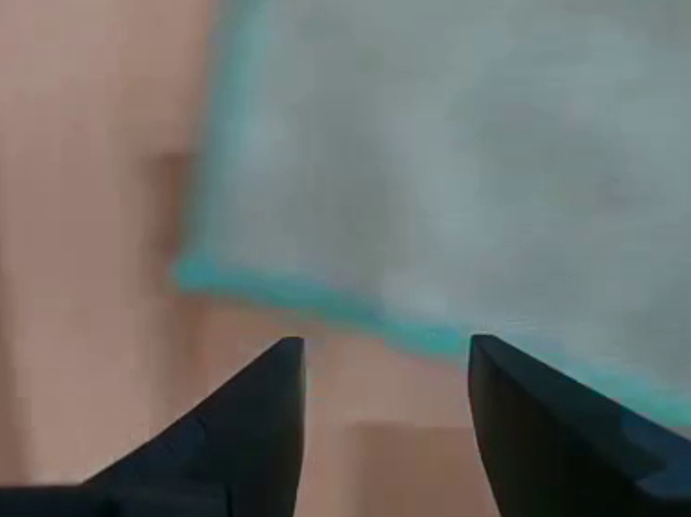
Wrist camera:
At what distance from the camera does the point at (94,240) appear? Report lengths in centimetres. Estimated at 14.2 centimetres.
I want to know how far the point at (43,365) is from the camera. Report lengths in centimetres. 15.3 centimetres, roughly.
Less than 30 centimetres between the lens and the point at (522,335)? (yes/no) yes
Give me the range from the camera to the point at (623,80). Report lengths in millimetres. The point at (623,80) sits about 114 millimetres away.
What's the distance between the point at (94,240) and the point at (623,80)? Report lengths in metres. It comes to 0.120 metres.
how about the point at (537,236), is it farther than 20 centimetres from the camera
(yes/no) no
